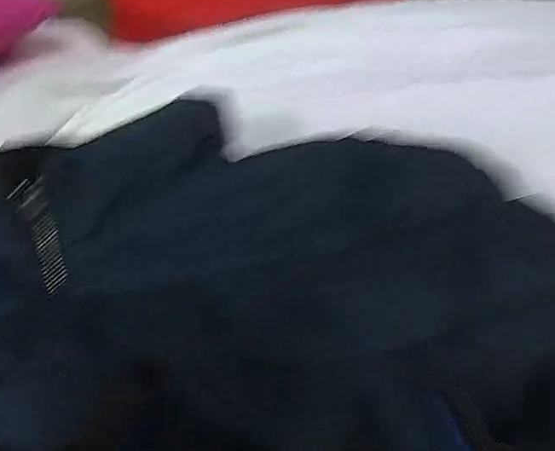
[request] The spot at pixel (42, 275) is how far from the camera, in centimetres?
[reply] 26.5 centimetres
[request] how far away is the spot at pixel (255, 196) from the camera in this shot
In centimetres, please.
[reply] 25.8 centimetres
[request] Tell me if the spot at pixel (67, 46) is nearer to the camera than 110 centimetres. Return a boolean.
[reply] true
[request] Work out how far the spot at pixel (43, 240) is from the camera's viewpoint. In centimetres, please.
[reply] 27.0 centimetres
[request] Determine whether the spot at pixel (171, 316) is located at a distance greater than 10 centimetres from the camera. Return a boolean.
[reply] true
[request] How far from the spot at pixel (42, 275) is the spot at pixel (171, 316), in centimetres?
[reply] 9.5 centimetres
